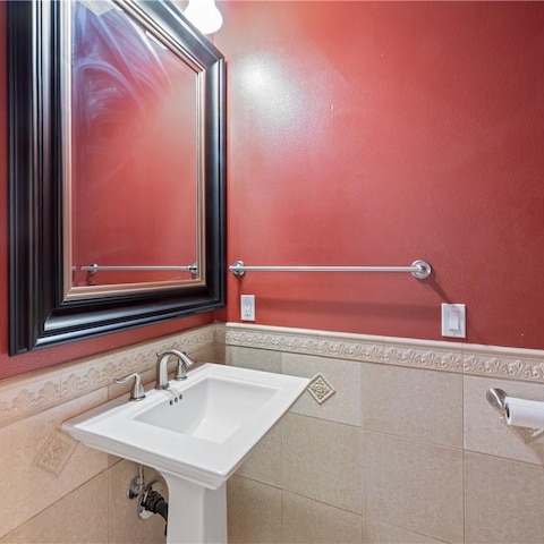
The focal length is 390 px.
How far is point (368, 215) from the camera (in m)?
1.091
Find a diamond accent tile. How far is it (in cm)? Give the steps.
Location: (56, 453)
Edge pixels: (43, 469), (67, 435)
Size in the image = sqrt((67 - 43)^2 + (469 - 435)^2) = 42 px
Physical size ≈ 8.5 cm
Distance from the camera = focal length * physical size / size in the image = 390 * 8.5 / 42 = 78.9 cm
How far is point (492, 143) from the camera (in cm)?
95.7
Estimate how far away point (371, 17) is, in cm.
108.5
